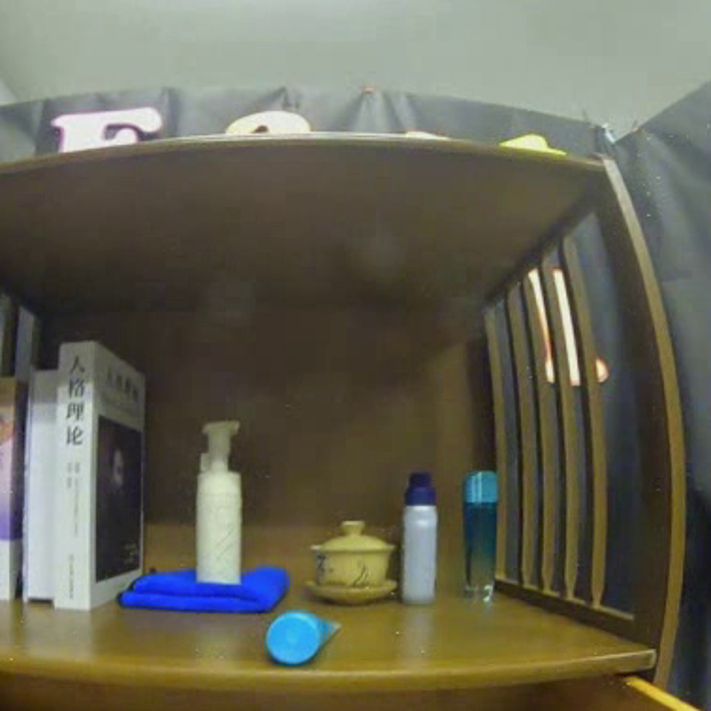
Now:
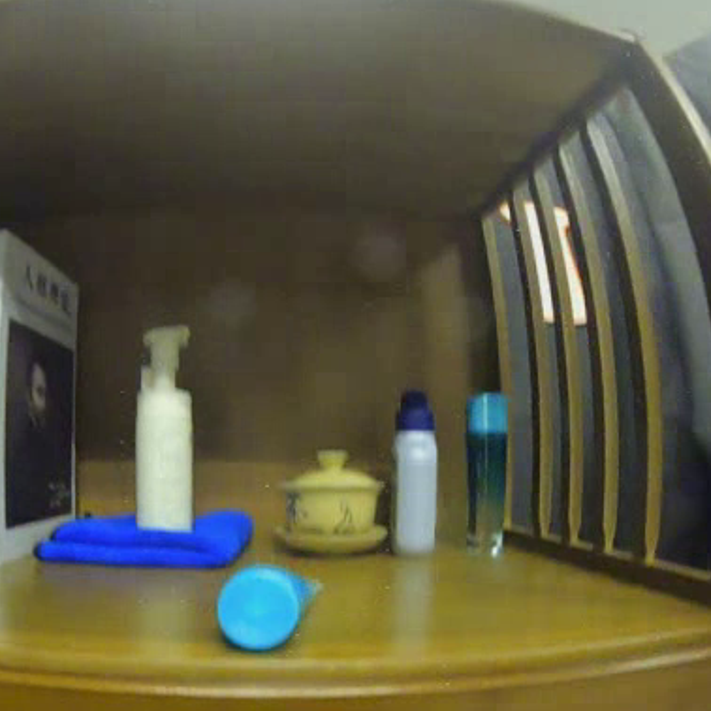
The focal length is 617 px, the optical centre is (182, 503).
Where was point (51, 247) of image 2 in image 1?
[124, 346]
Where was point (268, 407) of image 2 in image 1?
[302, 481]
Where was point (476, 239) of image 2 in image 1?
[479, 333]
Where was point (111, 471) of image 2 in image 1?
[173, 533]
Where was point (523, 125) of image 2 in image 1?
[511, 241]
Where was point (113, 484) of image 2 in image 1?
[175, 544]
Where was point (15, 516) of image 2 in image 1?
[102, 571]
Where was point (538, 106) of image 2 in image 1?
[523, 226]
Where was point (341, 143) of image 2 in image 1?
[362, 261]
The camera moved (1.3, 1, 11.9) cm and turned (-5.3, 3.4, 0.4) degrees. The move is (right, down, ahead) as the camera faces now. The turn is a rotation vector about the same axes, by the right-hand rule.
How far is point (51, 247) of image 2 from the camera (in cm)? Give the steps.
Same point in image 1: (124, 346)
Lens distortion: too large to triangulate
Estimated depth: about 55.8 cm
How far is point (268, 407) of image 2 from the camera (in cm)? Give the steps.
Same point in image 1: (302, 481)
Lens distortion: too large to triangulate
Estimated depth: about 55.2 cm
